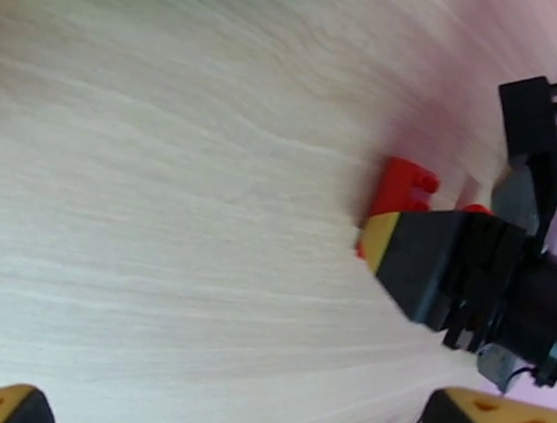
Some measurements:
<question>depth of pixel (406, 83)
In inches, please.</question>
<answer>10 inches</answer>
<question>depth of pixel (495, 270)
In inches, please.</question>
<answer>8 inches</answer>
<question>depth of pixel (426, 40)
In inches, please.</question>
<answer>10 inches</answer>
<question>depth of pixel (122, 229)
In inches, please.</question>
<answer>7 inches</answer>
<question>depth of pixel (418, 82)
In inches, please.</question>
<answer>10 inches</answer>
<question>depth of pixel (107, 182)
In inches, please.</question>
<answer>7 inches</answer>
